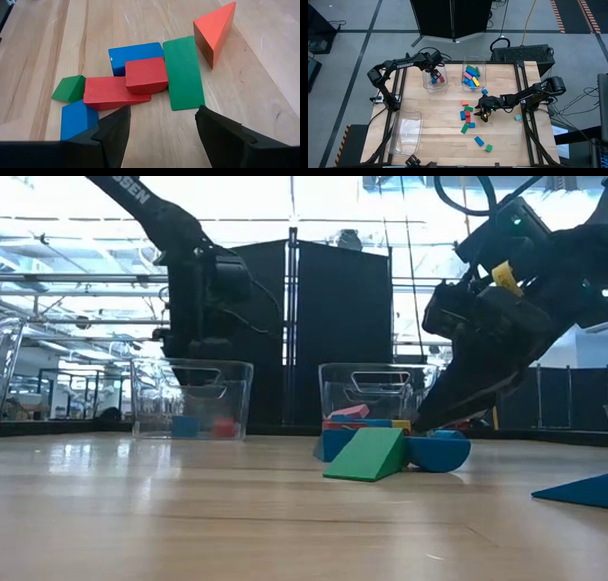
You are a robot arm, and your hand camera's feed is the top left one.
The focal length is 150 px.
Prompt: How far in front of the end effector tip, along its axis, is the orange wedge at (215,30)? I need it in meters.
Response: 0.043 m.

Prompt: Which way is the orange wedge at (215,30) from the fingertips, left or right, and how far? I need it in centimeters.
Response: 4.5 cm to the right.

